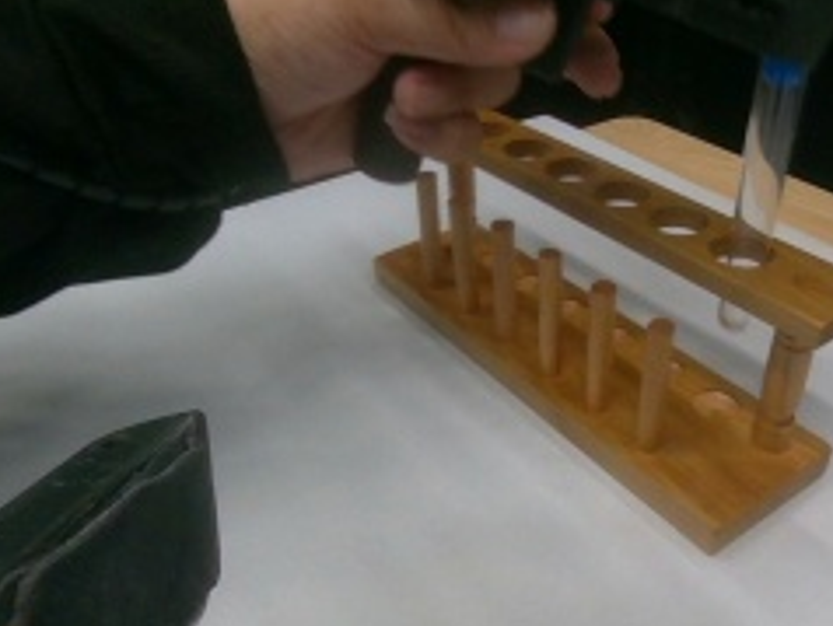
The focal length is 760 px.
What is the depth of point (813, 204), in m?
0.524
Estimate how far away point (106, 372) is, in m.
0.366
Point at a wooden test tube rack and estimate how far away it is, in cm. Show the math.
Pixel: (701, 445)
Opposite edges: (564, 435), (681, 201)
Size in the image = sqrt((681 - 564)^2 + (435 - 201)^2) = 262 px
Real size: about 10.4 cm
Distance from the camera = focal length * real size / size in the image = 760 * 10.4 / 262 = 30.2 cm
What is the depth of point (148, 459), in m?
0.077
